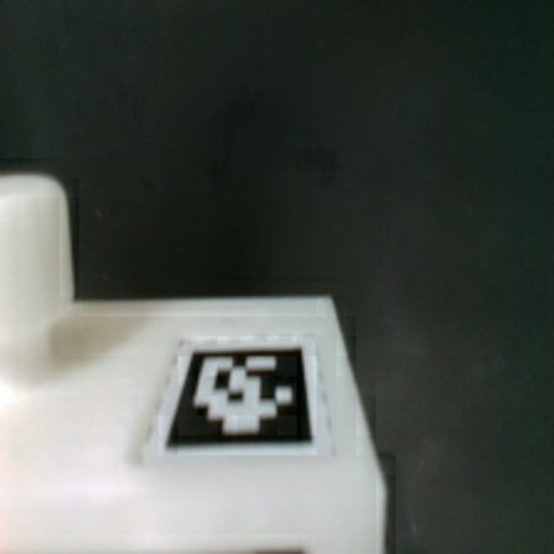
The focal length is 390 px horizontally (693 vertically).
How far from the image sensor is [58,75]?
122mm

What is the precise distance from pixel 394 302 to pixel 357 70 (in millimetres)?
47

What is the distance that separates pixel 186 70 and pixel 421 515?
0.127m

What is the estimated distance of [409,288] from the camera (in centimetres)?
13.6

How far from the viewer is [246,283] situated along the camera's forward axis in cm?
13.5

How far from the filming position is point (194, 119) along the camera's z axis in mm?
125

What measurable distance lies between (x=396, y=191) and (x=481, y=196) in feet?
0.092

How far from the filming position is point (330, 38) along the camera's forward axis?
12.1 cm

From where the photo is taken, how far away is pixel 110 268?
0.438 feet

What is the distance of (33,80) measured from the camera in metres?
0.122

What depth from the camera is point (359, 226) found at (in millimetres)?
132

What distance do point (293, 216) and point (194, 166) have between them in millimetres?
34

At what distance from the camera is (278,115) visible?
125 mm

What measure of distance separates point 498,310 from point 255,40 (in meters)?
0.098

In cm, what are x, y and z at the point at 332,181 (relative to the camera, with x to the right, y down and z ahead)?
(1.7, -1.7, 12.9)

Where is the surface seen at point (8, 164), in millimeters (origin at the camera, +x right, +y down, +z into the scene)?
(-88, -20, 127)

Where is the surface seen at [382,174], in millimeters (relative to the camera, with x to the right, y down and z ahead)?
(33, -18, 129)

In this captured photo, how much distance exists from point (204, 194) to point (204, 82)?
0.066ft

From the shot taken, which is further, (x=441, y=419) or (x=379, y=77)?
(x=441, y=419)
